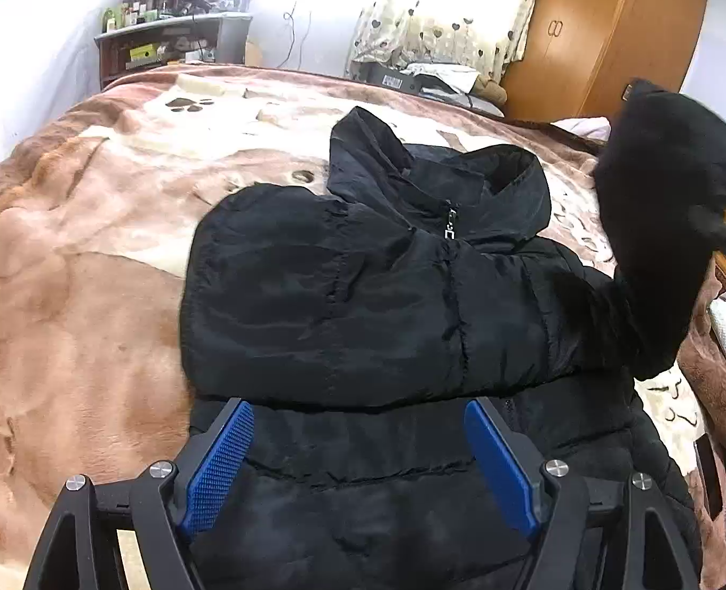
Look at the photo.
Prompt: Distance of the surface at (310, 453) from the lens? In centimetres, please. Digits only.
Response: 16.9

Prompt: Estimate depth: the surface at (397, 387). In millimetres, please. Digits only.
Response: 195

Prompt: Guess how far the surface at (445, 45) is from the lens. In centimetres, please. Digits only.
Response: 134.0

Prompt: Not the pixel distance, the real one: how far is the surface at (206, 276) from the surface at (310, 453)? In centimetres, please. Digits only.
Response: 13.2

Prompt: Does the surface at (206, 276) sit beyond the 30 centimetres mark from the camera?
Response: no

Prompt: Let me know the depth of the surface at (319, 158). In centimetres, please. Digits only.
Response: 47.0

